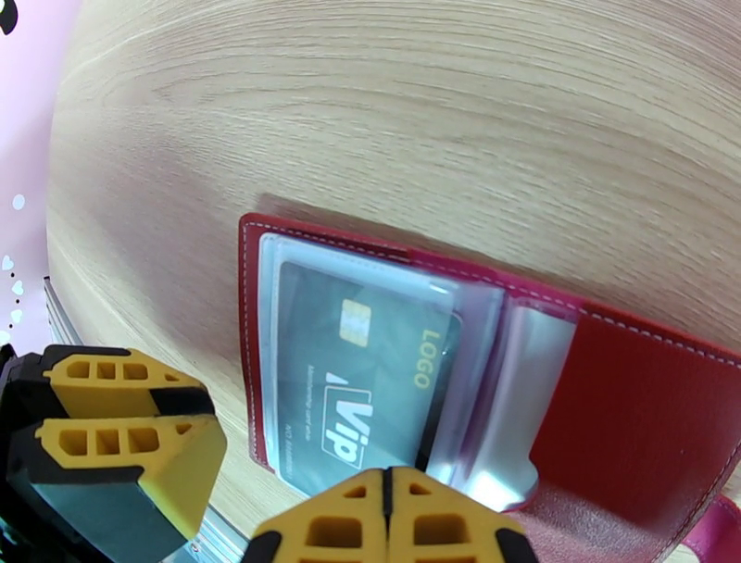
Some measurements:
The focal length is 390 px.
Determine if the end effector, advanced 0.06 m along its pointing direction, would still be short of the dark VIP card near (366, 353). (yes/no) no
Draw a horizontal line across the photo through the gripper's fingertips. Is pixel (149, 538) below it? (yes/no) yes
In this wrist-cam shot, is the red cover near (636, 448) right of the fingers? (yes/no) yes
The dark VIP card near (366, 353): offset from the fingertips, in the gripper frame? left 0.007 m / up 0.024 m / forward 0.024 m
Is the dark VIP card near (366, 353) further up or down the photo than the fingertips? up
